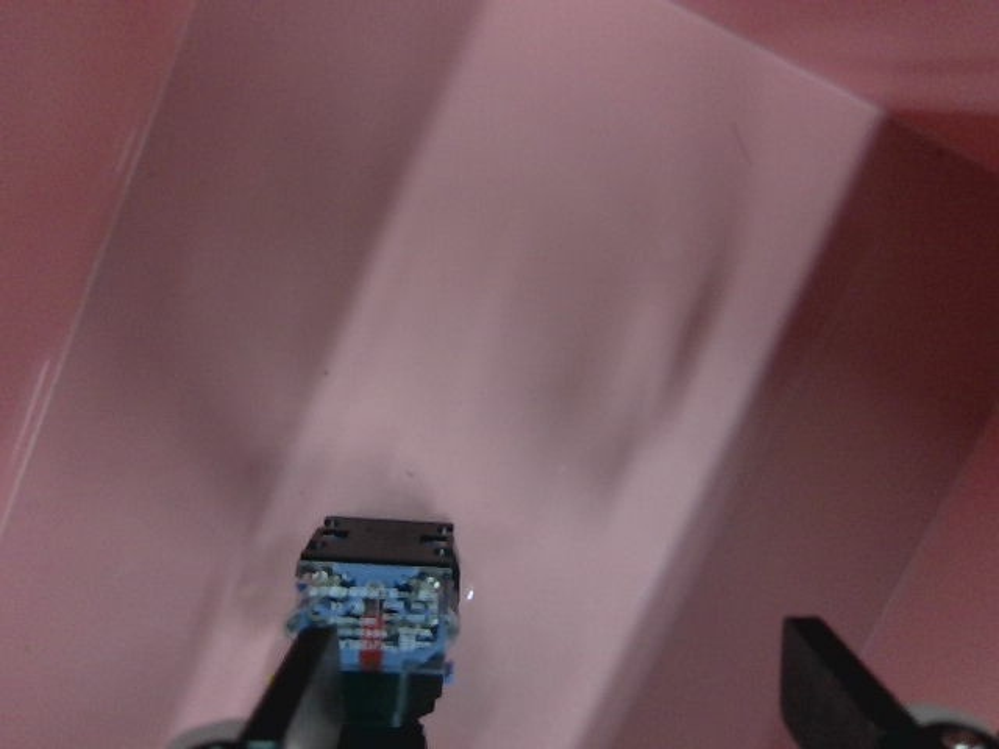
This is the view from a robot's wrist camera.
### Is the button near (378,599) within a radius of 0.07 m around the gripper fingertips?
yes

